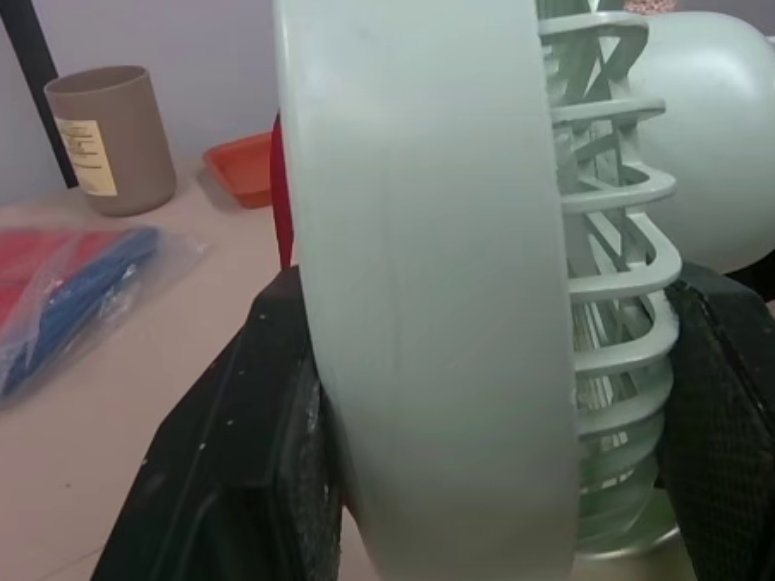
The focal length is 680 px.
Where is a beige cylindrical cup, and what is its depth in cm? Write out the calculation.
Pixel: (103, 109)
Opposite edges: (69, 154), (161, 126)
Apparent size = sqrt((161 - 69)**2 + (154 - 126)**2) = 96 px
Physical size ~ 6.7 cm
Distance = focal length * physical size / apparent size = 680 * 6.7 / 96 = 47.5 cm
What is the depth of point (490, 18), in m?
0.06
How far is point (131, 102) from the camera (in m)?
0.49
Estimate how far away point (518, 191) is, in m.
0.06
